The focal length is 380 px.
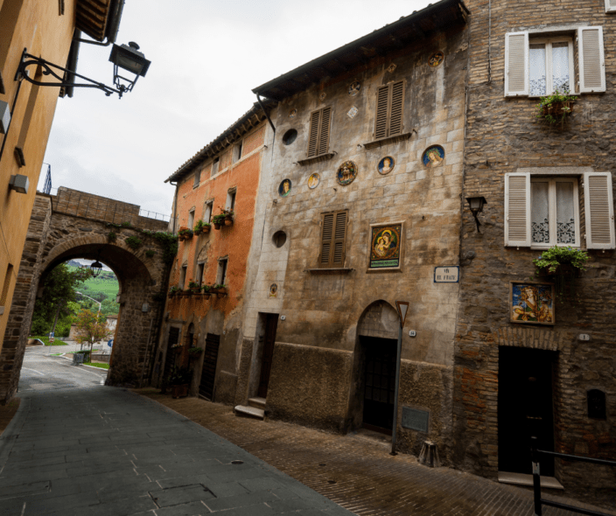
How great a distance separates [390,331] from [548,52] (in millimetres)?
7190

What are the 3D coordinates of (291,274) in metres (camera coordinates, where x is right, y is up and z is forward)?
(-0.49, -0.49, 11.30)

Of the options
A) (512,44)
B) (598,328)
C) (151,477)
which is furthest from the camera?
(512,44)

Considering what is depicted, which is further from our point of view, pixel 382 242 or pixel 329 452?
pixel 382 242

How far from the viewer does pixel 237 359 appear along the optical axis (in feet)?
41.1

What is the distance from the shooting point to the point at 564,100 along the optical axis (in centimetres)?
760

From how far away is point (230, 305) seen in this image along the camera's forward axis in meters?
13.8

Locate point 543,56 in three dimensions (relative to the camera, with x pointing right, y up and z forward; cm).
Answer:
(526, 450, 841)

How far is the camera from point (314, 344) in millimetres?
10164

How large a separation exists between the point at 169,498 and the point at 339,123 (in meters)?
9.91

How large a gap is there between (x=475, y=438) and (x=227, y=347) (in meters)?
8.67

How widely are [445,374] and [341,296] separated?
3.24 m

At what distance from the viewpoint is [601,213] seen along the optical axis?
7125mm

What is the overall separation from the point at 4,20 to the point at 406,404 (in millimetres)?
8607

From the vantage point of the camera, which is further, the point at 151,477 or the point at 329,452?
the point at 329,452

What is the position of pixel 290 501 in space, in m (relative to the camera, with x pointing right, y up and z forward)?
(-0.24, -3.30, 5.10)

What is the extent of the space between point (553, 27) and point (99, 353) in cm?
4558

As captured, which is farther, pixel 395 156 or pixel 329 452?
pixel 395 156

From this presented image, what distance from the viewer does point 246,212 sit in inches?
560

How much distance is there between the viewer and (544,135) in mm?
7812

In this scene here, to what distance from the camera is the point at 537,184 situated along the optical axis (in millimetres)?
7844

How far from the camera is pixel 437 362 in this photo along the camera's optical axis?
25.8 feet

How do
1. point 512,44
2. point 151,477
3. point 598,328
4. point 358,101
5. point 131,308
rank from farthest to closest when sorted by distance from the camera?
point 131,308 → point 358,101 → point 512,44 → point 598,328 → point 151,477
